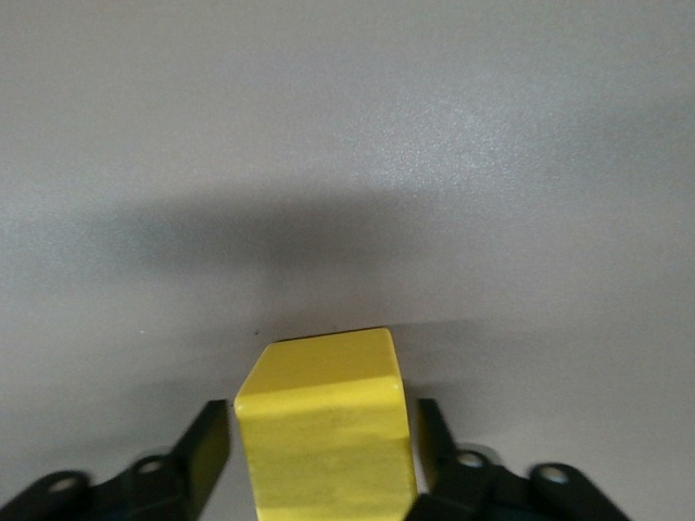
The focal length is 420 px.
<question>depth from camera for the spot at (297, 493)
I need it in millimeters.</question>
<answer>Approximately 132 millimeters.</answer>
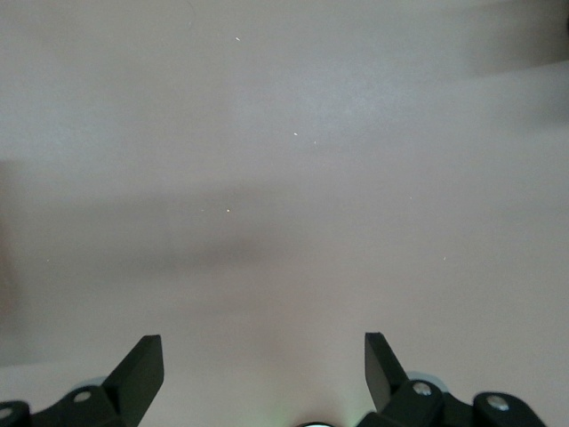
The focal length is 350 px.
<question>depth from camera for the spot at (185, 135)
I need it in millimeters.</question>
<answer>Approximately 571 millimeters.</answer>
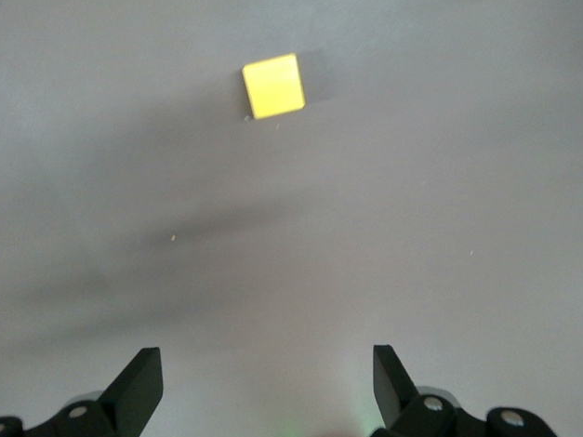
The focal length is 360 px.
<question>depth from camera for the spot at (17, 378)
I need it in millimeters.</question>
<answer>Approximately 523 millimeters.</answer>
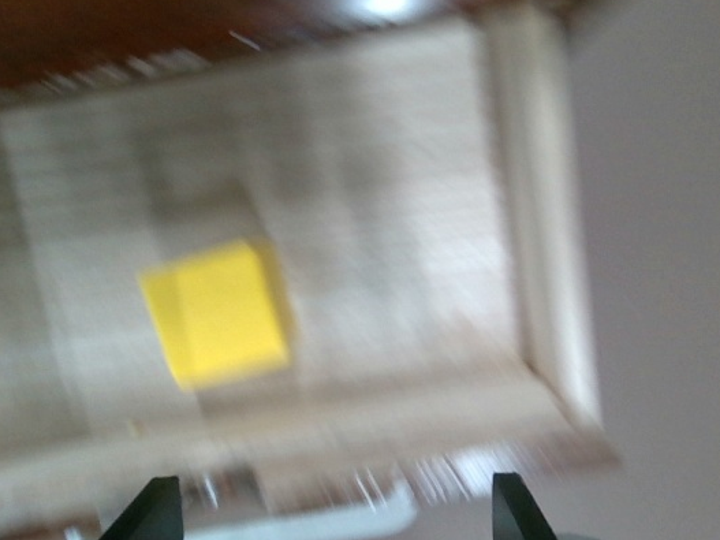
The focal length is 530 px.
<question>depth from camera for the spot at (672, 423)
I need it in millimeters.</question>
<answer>Approximately 380 millimeters.</answer>
